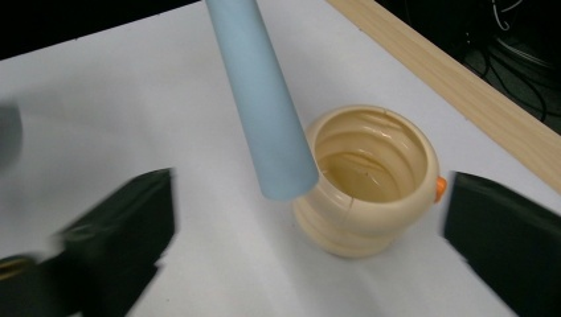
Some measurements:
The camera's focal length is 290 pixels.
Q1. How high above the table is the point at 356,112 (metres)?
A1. 0.097 m.

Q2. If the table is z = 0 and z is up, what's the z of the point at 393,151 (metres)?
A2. 0.070 m.

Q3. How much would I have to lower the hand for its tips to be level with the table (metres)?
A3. 0.169 m.

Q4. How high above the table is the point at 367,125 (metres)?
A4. 0.085 m.

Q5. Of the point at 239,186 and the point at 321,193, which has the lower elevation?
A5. The point at 239,186.

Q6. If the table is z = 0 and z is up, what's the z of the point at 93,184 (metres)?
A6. 0.000 m.

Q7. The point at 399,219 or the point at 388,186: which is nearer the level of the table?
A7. The point at 388,186.

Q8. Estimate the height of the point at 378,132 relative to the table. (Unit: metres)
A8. 0.080 m.

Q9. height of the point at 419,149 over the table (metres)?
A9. 0.093 m.

